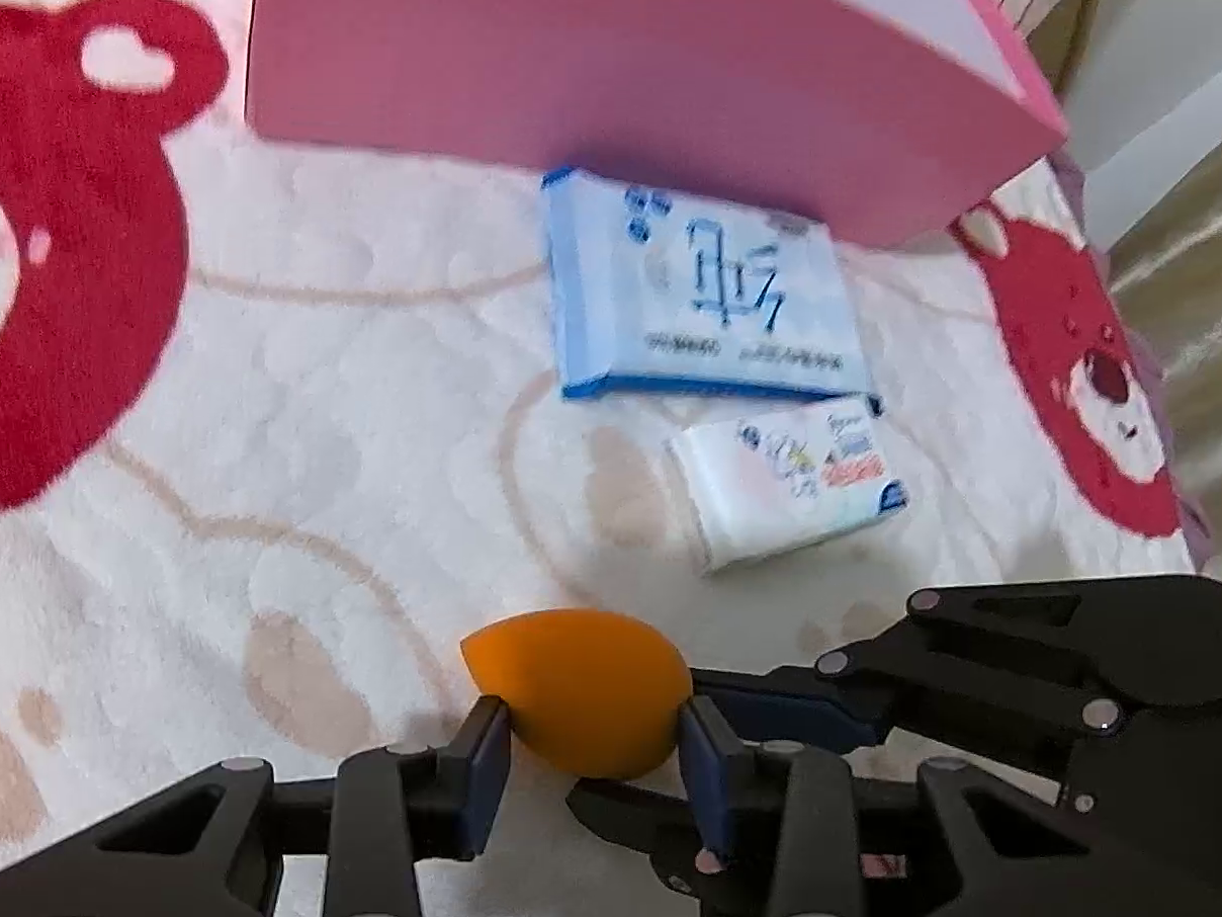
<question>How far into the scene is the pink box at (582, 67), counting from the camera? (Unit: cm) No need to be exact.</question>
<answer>19 cm</answer>
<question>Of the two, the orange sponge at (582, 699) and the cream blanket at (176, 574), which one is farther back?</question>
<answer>the cream blanket</answer>
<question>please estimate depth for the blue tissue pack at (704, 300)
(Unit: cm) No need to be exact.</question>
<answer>24 cm</answer>
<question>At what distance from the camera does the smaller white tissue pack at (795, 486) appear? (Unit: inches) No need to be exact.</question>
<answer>9 in</answer>
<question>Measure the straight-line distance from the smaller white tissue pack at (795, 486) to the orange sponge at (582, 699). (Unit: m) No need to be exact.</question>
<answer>0.11 m</answer>
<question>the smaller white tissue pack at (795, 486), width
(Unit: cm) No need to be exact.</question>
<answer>4 cm</answer>
